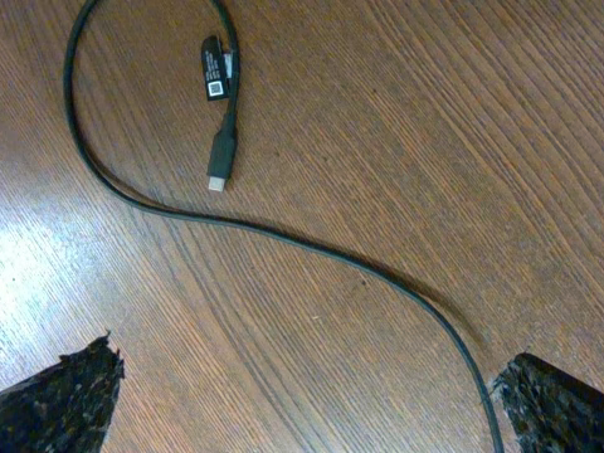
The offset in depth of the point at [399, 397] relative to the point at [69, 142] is -4 centimeters.
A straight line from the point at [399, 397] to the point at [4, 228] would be 25 centimeters long.
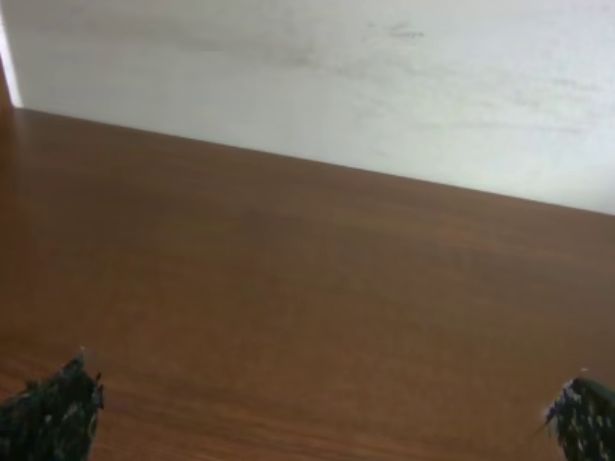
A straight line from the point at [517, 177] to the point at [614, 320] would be 24 centimeters long.
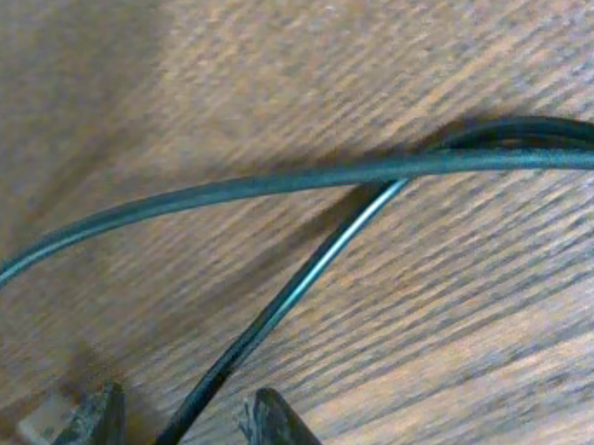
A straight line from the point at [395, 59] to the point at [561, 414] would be 7 centimeters long.
